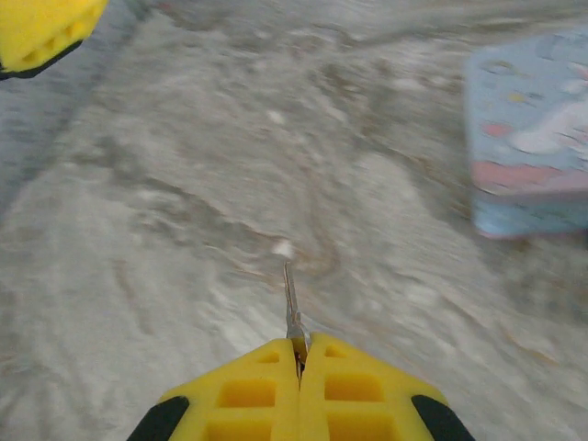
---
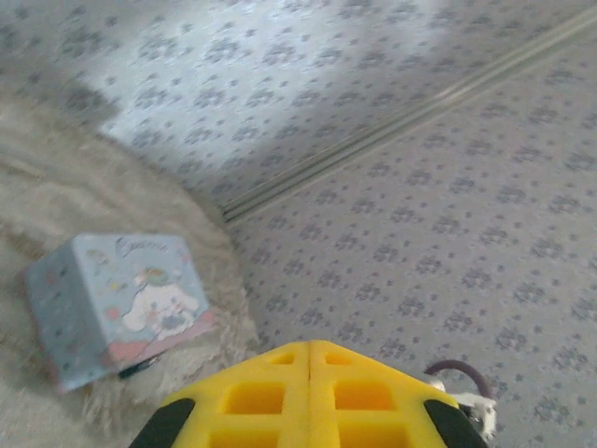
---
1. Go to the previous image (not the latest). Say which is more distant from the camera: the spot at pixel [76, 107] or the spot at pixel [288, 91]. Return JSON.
{"answer": "spot at pixel [76, 107]"}
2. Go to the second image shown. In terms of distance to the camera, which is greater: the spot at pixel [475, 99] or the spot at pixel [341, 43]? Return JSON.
{"answer": "spot at pixel [475, 99]"}
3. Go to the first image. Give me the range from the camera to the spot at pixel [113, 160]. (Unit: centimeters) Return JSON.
{"answer_cm": 53.6}
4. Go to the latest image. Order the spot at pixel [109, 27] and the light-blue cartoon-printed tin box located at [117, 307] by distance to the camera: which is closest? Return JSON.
{"answer": "light-blue cartoon-printed tin box located at [117, 307]"}
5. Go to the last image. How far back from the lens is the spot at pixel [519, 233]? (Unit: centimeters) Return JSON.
{"answer_cm": 66.8}
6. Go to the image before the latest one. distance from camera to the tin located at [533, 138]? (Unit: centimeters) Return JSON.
{"answer_cm": 22.5}
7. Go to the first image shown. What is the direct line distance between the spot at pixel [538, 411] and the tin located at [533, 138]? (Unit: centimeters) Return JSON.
{"answer_cm": 17.2}
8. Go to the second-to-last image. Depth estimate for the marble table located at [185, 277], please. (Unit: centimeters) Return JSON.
{"answer_cm": 38.2}
